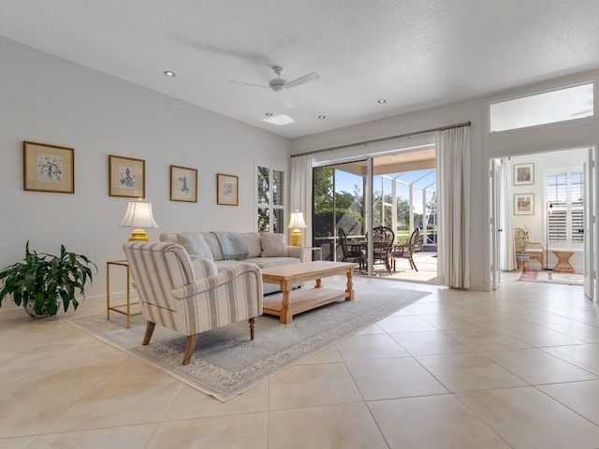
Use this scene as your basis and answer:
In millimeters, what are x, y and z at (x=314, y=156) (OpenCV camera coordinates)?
(305, -1428, 6906)

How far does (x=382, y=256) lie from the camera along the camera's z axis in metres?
6.34

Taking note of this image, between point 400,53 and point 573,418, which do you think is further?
point 400,53

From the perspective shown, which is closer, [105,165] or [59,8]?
[59,8]

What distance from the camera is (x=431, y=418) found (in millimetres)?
1648

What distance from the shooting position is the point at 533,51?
360 cm

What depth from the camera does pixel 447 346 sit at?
2625 millimetres

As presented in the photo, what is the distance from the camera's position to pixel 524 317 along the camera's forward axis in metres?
3.46

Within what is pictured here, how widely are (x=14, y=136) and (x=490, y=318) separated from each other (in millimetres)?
5386

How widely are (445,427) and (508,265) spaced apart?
22.2ft

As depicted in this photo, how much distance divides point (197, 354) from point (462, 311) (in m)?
2.87

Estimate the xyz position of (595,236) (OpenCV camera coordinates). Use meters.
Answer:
(3.77, 0.15, 4.18)

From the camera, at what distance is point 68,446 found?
145 cm

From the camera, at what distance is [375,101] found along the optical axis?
5.10 m

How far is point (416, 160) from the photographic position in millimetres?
7418

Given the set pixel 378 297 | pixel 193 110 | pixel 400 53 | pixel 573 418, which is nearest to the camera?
pixel 573 418

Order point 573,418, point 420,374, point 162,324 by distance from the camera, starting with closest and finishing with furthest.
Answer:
point 573,418
point 420,374
point 162,324

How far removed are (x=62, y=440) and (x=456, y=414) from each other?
6.20 ft

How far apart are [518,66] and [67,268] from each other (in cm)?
560

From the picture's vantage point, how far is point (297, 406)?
5.81 feet

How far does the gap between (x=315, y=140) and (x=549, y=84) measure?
392cm

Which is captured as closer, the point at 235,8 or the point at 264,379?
the point at 264,379

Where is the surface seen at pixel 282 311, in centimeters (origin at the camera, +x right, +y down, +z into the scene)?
(-18, 88, 335)
